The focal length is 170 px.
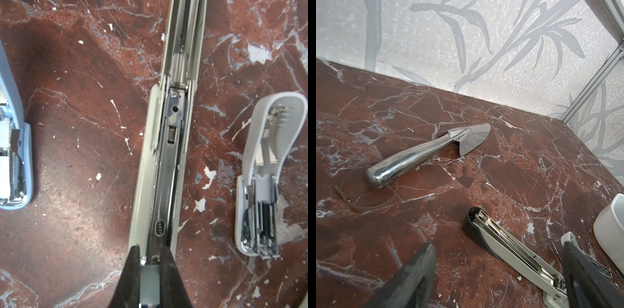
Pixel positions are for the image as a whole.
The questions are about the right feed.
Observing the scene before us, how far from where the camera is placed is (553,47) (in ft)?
1.749

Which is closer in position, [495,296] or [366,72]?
[495,296]

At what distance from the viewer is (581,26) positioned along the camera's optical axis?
511mm

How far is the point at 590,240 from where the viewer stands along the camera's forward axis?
312 millimetres

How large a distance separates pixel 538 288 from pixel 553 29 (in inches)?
24.11

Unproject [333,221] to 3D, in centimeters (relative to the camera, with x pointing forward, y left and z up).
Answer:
(19.3, 13.0, -6.1)

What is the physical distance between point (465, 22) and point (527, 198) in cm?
39.9

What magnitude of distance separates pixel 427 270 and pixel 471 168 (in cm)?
22.9

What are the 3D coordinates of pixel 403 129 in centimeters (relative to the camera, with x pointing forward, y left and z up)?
(31.5, 10.8, 3.9)

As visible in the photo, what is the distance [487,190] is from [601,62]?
30.28 inches

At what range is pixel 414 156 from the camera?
0.247 m

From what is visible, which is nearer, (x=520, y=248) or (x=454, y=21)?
(x=520, y=248)

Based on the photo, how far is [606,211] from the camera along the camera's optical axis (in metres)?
0.312

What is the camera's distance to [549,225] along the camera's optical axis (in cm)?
29.6

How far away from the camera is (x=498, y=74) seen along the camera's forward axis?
535 millimetres

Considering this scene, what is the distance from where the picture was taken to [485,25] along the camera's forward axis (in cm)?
42.9

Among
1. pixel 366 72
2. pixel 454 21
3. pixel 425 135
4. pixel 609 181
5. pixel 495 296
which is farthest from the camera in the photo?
pixel 609 181
